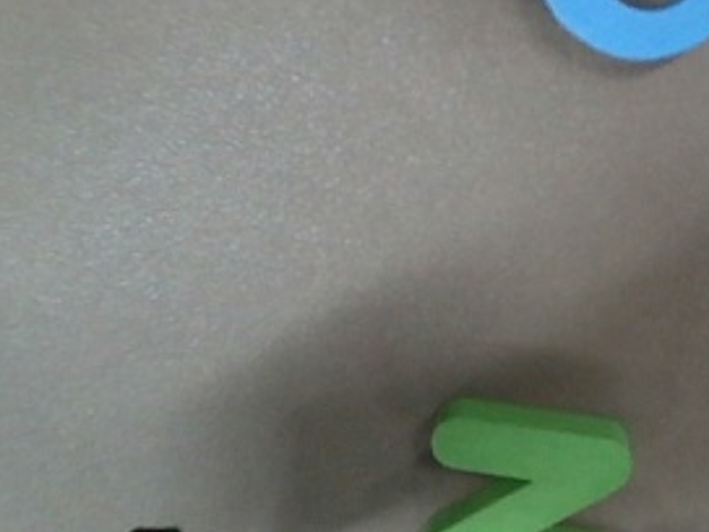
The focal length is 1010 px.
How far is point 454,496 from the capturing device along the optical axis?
173 millimetres

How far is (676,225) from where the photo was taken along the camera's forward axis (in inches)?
6.04

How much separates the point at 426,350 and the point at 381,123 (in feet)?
0.124

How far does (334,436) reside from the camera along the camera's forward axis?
175mm

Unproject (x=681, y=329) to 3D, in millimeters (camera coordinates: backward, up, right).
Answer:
(-157, -10, 52)

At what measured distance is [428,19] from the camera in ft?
0.507

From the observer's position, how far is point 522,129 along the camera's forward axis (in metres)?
0.155

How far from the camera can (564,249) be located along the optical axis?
15.8cm

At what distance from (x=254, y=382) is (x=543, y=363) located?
4.9cm

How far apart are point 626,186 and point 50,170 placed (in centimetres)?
9.3

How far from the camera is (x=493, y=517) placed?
0.539 ft

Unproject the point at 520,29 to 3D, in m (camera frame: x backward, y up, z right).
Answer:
(-0.152, 0.036, 0.025)

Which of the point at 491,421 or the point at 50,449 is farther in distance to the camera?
the point at 50,449

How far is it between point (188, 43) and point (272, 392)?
0.059 m

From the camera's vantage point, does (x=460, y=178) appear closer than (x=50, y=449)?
Yes

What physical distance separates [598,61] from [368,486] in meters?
0.081

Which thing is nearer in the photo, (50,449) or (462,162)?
(462,162)

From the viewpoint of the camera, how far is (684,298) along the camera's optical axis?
156 mm

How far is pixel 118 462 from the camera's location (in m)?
0.184

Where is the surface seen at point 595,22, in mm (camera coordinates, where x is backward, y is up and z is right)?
(-141, 35, 35)

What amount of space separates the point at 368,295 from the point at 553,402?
3.5cm
